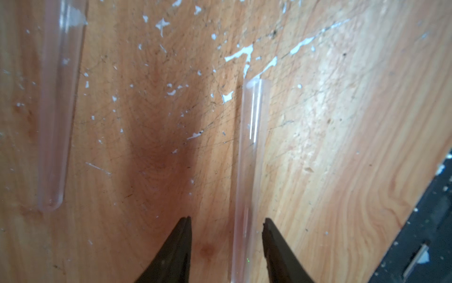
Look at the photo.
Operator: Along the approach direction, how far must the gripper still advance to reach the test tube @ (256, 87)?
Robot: about 3.1 cm
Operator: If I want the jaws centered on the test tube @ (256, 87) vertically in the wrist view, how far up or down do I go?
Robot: 7.0 cm up
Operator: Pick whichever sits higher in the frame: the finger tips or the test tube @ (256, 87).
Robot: the test tube @ (256, 87)
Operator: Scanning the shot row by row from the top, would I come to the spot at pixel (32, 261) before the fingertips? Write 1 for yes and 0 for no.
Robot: 0
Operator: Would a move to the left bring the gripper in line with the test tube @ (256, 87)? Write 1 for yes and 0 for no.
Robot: 0
